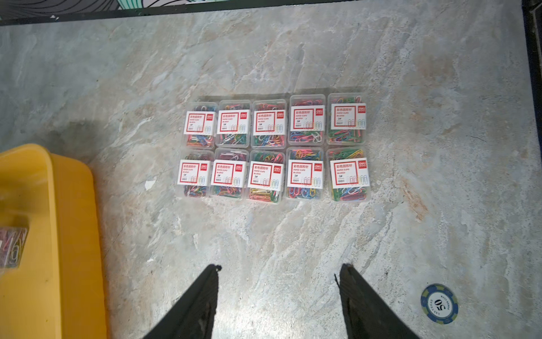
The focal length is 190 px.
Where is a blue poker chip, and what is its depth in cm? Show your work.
Location: (439, 300)
Endpoints: (426, 315), (452, 293)
Size in the image = sqrt((452 - 426)^2 + (315 - 293)^2) = 34 px
True size: about 4.1 cm
Depth = focal length * true size / size in the image = 190 * 4.1 / 34 = 22.9 cm
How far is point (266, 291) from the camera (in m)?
0.268
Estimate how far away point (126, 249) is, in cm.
31.0
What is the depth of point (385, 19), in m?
0.307
